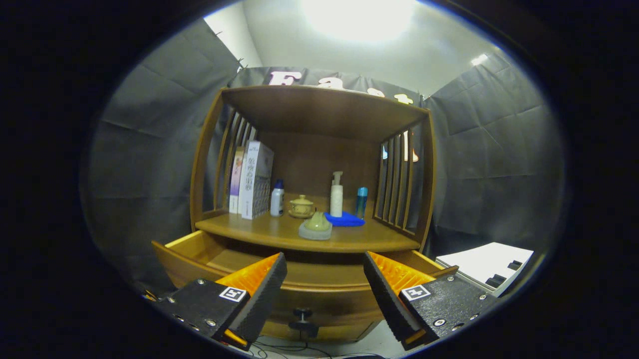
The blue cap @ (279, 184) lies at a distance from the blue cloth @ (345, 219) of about 24.2 centimeters.
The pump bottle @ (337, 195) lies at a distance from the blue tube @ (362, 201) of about 9.1 centimeters.
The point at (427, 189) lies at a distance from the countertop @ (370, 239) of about 19.1 centimeters.
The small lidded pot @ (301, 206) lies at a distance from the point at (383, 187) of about 33.0 centimeters.
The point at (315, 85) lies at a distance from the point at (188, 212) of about 138.1 centimeters.
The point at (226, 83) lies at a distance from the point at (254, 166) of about 123.0 centimeters.
